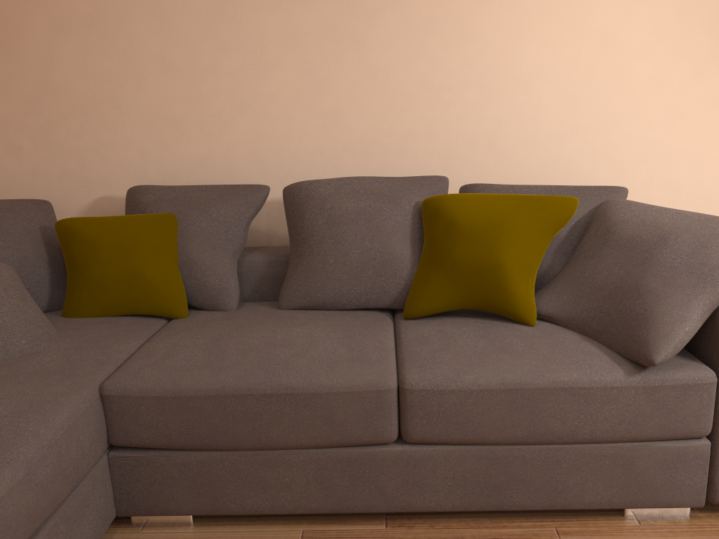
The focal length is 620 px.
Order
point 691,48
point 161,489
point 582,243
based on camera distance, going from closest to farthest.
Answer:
point 161,489 < point 582,243 < point 691,48

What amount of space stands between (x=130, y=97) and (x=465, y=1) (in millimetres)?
1781

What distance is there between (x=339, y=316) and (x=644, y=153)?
6.09 feet

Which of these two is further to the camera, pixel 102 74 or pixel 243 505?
pixel 102 74

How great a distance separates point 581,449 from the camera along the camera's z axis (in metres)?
2.06

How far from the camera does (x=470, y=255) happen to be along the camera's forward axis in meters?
2.44

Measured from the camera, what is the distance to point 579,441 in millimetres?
2043

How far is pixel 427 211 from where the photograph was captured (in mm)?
2662

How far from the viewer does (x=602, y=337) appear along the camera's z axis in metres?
2.18

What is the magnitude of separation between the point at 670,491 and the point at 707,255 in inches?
31.4

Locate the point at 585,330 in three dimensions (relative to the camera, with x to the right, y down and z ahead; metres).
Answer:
(0.81, 0.22, 2.25)

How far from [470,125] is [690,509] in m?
1.99

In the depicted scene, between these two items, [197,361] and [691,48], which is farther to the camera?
[691,48]

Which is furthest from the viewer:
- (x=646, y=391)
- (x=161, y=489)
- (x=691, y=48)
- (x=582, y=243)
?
(x=691, y=48)

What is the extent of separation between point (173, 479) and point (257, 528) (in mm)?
336

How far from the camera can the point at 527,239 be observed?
241cm

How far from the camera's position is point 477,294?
244cm

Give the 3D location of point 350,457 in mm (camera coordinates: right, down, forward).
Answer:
(-32, 630, 2089)

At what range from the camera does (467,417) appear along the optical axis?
203 cm

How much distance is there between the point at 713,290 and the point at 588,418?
1.86 feet

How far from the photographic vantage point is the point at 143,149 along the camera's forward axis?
3311 millimetres

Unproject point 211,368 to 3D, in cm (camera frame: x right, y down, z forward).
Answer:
(-50, 34, 213)

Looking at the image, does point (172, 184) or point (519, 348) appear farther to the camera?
point (172, 184)
